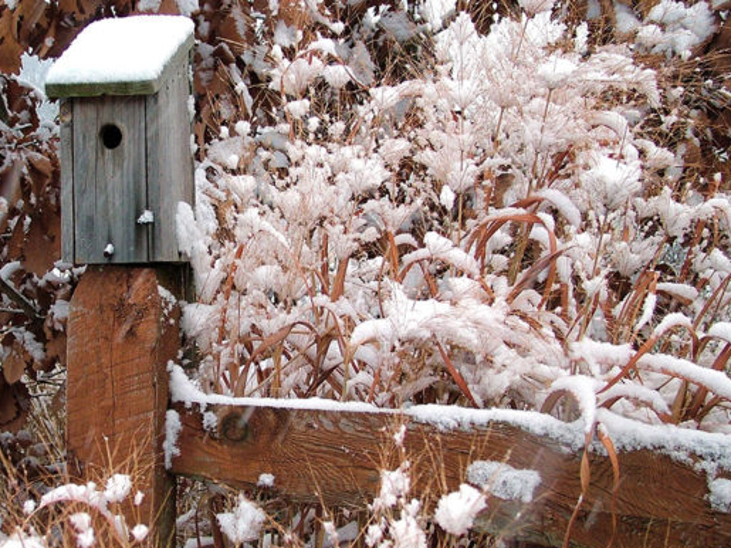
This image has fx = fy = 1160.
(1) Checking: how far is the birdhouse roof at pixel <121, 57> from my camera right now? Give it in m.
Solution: 1.381 m
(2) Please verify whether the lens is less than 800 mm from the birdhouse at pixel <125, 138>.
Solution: Nope
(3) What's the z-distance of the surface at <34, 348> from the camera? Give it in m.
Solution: 1.938 m
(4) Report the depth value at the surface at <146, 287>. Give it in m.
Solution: 1.394 m
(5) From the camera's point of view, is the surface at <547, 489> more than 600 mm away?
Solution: Yep
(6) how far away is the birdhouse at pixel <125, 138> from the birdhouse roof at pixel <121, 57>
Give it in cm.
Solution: 9.5 cm
